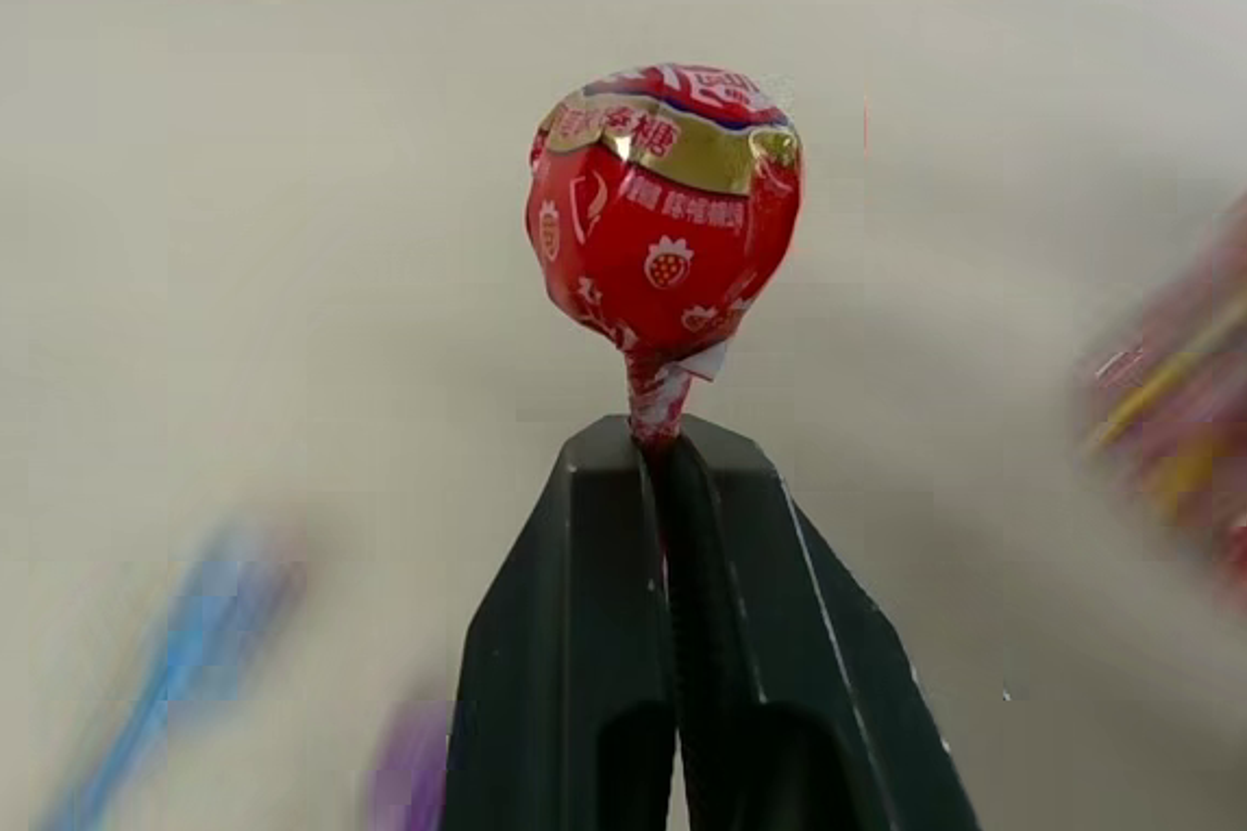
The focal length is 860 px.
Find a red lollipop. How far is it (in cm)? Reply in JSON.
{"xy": [660, 203], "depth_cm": 7.5}
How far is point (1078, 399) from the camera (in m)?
0.27
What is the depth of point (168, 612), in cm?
17.5
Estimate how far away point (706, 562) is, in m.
0.07
